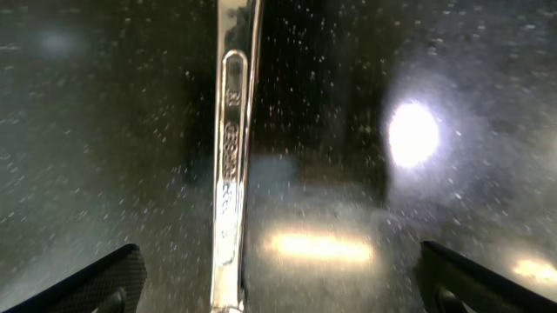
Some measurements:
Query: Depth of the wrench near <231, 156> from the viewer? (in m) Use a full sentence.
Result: The distance from the camera to the wrench near <231, 156> is 0.115 m.
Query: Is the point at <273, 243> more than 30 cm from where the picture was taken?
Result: No.
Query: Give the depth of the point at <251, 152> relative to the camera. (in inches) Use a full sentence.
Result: The range from the camera to the point at <251, 152> is 4.5 in.
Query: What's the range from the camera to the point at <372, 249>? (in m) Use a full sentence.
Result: The estimated depth of the point at <372, 249> from the camera is 0.128 m.
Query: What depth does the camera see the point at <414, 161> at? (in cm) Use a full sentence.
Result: In camera coordinates, the point at <414, 161> has a depth of 10.9 cm.
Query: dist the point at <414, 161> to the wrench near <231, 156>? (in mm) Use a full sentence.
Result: In the real scene, the point at <414, 161> and the wrench near <231, 156> are separated by 72 mm, point to point.
